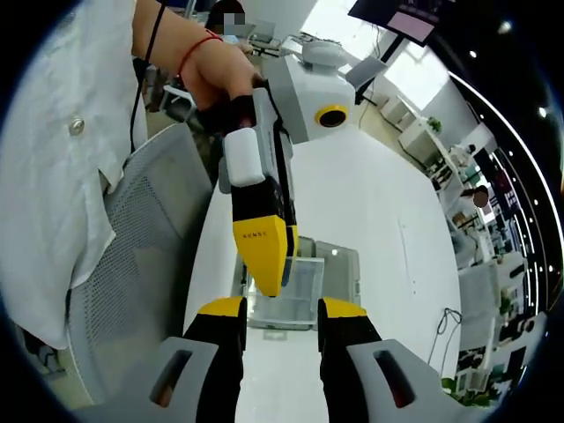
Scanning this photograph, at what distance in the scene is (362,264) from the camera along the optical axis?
15.81 inches

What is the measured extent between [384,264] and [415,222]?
31.8cm

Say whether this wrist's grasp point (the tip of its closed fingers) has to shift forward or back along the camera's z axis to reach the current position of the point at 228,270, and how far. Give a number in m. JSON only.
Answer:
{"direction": "forward", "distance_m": 0.166}

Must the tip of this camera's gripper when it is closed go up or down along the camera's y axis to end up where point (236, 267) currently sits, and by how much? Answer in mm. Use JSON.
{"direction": "down", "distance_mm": 25}

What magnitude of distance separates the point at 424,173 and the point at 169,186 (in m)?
4.38

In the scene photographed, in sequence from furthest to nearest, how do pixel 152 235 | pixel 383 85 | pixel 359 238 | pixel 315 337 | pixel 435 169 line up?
pixel 383 85 > pixel 435 169 > pixel 359 238 > pixel 315 337 > pixel 152 235

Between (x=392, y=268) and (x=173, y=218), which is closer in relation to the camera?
(x=173, y=218)

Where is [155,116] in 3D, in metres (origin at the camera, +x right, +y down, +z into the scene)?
(-1.176, -0.918, 1.252)

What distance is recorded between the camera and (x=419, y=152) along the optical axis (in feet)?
9.72

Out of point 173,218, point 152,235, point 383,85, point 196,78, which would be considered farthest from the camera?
point 383,85

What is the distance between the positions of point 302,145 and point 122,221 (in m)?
0.48

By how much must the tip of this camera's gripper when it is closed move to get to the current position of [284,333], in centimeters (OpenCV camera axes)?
(-0.1, 11.1, 10.9)

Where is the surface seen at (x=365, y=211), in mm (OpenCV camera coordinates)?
(233, -11, 489)

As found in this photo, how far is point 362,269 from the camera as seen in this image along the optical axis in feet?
1.30

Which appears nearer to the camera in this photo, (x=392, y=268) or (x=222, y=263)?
(x=222, y=263)

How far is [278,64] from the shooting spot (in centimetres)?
10.2

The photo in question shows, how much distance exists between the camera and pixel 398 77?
2.99 metres

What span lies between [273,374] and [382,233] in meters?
0.45

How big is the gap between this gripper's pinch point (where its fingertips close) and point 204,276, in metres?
0.20

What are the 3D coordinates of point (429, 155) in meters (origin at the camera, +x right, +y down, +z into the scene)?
(3.179, -1.302, 2.946)

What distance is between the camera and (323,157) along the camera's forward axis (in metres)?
0.53

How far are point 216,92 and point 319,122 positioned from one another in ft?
0.29

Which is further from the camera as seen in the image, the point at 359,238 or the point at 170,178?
the point at 359,238

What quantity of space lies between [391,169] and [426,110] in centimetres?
517.6

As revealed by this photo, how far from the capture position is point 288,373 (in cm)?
23.7

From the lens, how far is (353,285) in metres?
0.34

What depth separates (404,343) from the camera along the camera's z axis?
339 mm
